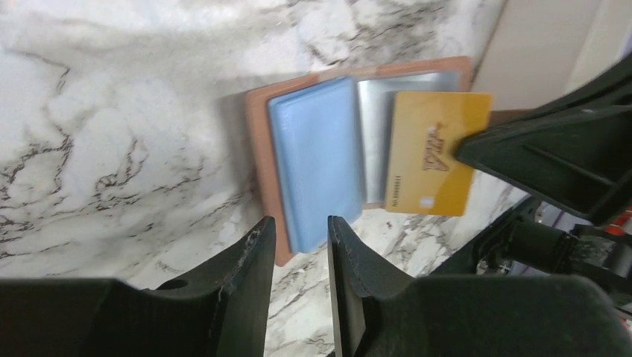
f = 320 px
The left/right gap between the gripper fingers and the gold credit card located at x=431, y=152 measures 8cm to the right.
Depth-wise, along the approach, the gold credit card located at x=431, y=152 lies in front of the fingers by 6cm.
